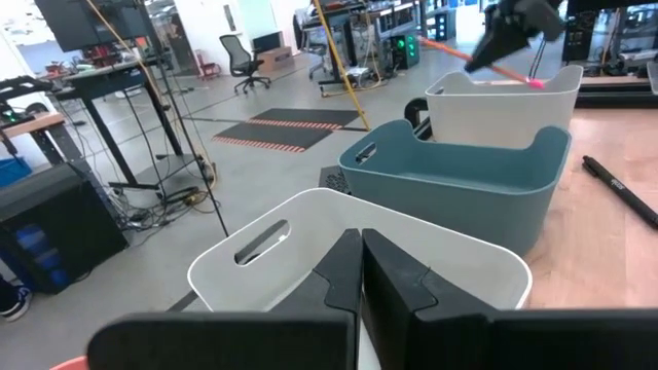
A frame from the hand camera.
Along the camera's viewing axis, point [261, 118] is 13.2 feet out.
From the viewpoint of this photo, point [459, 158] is 1.3 feet away.
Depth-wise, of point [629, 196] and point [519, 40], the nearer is point [629, 196].
